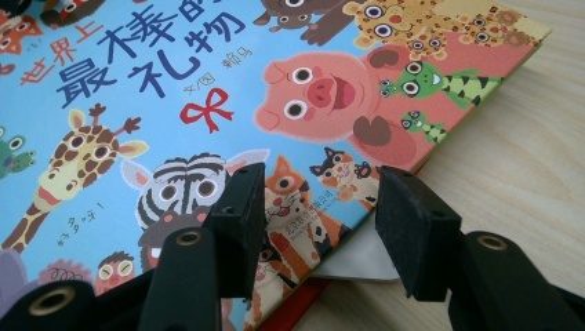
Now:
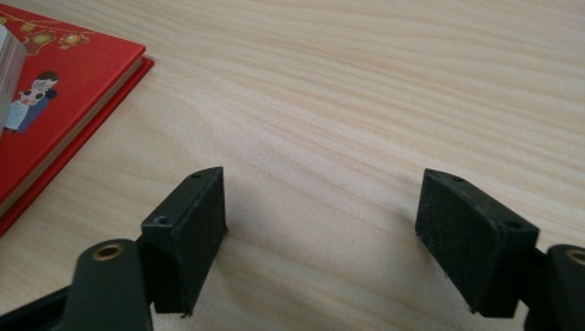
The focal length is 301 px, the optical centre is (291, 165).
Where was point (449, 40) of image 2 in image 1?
out of view
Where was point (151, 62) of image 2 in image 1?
hidden
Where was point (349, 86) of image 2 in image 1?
out of view
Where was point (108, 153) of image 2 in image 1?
[460, 150]
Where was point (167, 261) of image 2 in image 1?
on the gripper
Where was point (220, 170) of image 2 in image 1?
on the gripper
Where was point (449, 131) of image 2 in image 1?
out of view
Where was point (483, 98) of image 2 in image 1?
out of view
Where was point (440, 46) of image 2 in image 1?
out of view
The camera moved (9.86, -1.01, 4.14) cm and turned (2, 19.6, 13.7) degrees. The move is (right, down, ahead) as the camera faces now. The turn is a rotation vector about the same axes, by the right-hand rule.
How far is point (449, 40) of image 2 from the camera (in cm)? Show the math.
Same point in image 1: out of view, so can't triangulate
Estimated depth ~ 15.2 cm
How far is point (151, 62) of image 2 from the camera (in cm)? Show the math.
Same point in image 1: hidden, so can't triangulate
Estimated depth ~ 14.2 cm
